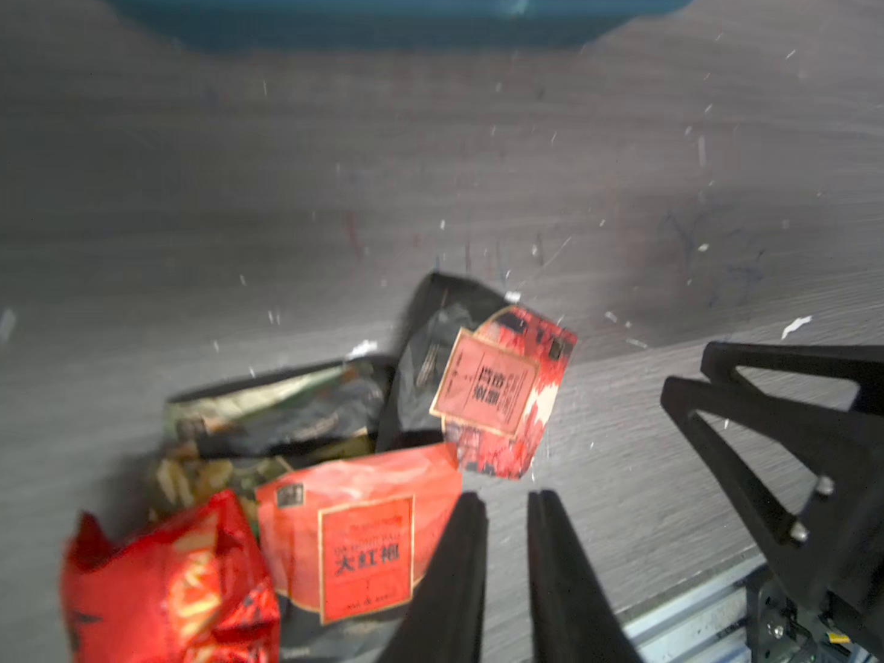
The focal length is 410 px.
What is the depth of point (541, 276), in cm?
21.4
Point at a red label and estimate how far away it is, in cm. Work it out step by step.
Location: (367, 535)
Edges: (366, 504), (367, 612)
Apparent size = √((367 − 366)² + (612 − 504)²) = 108 px
Actual size ≈ 4.6 cm
Distance = focal length × actual size ÷ apparent size = 410 × 4.6 ÷ 108 = 17.5 cm
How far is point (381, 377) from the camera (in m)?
0.183
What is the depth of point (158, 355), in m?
0.152
